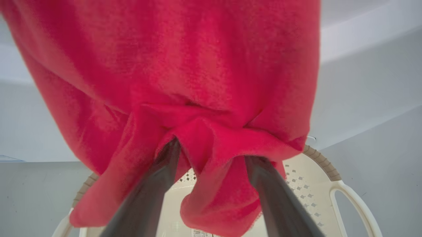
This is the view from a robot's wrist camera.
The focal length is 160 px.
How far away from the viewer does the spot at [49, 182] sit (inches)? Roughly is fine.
11 in or so.
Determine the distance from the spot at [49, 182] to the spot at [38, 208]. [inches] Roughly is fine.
My estimate is 2 in.
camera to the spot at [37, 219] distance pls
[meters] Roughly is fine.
I'd say 0.26 m.
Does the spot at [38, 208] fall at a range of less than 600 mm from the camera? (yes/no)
Yes.
